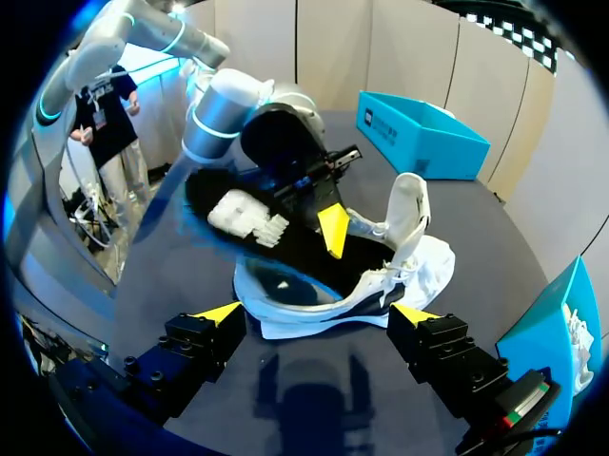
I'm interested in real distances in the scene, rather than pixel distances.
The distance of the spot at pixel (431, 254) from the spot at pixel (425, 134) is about 274 mm.
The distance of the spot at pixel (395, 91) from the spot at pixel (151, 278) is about 2074 mm.
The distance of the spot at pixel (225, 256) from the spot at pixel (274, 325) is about 142 mm.
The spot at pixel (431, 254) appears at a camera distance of 239 mm.
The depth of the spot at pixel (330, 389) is 180 mm.
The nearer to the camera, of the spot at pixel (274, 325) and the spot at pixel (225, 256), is the spot at pixel (274, 325).
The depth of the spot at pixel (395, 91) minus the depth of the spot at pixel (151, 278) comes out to 1154 mm.
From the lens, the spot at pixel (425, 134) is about 345 mm away.
